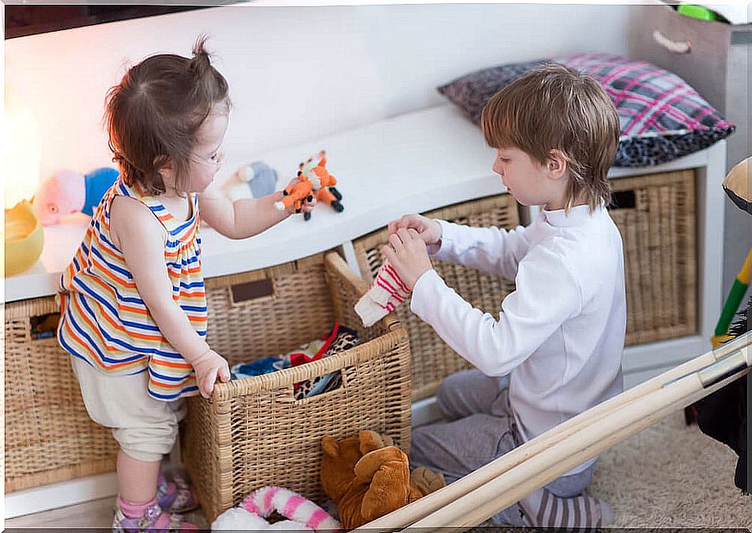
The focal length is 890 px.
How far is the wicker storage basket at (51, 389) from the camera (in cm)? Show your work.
Opposite edges: (27, 299), (63, 481)
Physical size ≈ 31.3 cm
Size in the image = √((63 − 27)² + (481 − 299)²) = 186 px
Depth = focal length × physical size ÷ size in the image = 890 × 31.3 ÷ 186 = 149.8 cm
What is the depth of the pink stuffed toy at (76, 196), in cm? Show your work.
Opposite edges: (34, 196), (116, 180)
Physical size ≈ 14.7 cm
Size in the image = √((116 − 34)² + (196 − 180)²) = 84 px
Depth = focal length × physical size ÷ size in the image = 890 × 14.7 ÷ 84 = 155.8 cm
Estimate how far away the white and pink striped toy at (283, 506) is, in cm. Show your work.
Opposite edges: (212, 522), (340, 523)
Physical size ≈ 19.7 cm
Size in the image = √((340 − 212)² + (523 − 522)²) = 128 px
Depth = focal length × physical size ÷ size in the image = 890 × 19.7 ÷ 128 = 137.0 cm
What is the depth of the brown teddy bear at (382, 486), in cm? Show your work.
Opposite edges: (341, 528), (443, 478)
Physical size ≈ 17.0 cm
Size in the image = √((443 − 341)² + (528 − 478)²) = 114 px
Depth = focal length × physical size ÷ size in the image = 890 × 17.0 ÷ 114 = 132.7 cm
